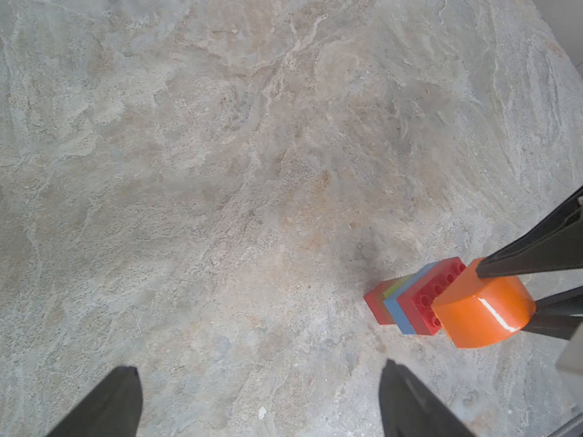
How far should I advance the hand so its fingertips are level with the orange half-round lego?
Answer: 4.3 inches
To get my fingers lined up with the orange half-round lego, which way and how far do I move sideways?
Answer: right by 6.0 inches
